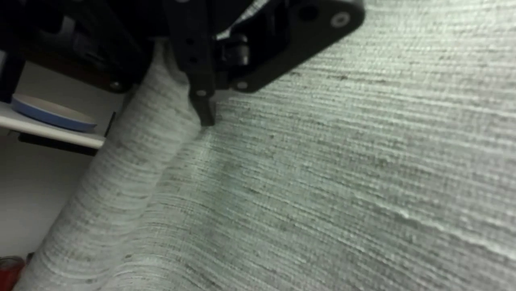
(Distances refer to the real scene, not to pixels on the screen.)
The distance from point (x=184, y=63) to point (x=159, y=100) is 0.035 m.
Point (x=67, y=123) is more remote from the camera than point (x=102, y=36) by 0.941 m.
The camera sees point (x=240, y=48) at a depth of 0.123 m.
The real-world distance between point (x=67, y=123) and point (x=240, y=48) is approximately 1.112 m.
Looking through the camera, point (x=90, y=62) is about 0.108 m away.
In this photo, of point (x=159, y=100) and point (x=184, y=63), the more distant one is point (x=159, y=100).
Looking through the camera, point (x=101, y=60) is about 0.112 m away.
